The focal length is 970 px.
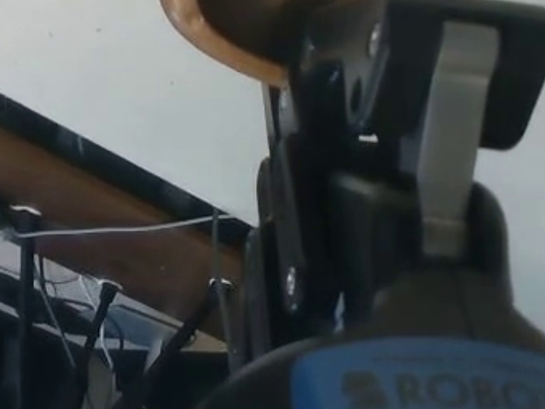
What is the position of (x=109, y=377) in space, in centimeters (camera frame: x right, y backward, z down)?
(-29.5, -175.9, 31.5)

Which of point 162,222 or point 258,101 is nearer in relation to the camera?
point 258,101

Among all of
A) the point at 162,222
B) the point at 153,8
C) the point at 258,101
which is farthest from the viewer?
the point at 162,222

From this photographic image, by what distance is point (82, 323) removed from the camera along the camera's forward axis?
174.7 cm

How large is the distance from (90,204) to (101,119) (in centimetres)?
34.0

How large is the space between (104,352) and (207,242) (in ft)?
2.327

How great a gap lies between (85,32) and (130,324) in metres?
1.045

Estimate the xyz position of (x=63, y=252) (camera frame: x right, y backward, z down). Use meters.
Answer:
(-0.287, -1.322, 0.066)

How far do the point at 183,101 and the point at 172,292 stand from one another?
27.26 inches

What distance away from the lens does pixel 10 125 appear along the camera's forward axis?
992 mm

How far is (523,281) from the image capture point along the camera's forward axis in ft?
2.710

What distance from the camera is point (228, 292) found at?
1.230 m

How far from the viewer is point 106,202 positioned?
1065 millimetres

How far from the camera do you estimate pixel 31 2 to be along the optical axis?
614mm

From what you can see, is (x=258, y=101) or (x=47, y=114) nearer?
(x=258, y=101)

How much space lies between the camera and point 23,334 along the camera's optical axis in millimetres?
1168

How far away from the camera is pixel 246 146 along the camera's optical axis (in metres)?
0.731

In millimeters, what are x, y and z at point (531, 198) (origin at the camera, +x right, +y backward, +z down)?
(174, -678, -4)

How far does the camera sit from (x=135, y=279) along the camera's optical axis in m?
1.349

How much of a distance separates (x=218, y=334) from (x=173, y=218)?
1.504 ft

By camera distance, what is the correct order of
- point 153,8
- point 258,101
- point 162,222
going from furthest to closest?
1. point 162,222
2. point 258,101
3. point 153,8

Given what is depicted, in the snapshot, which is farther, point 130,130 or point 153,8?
point 130,130

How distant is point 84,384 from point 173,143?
2.054 ft
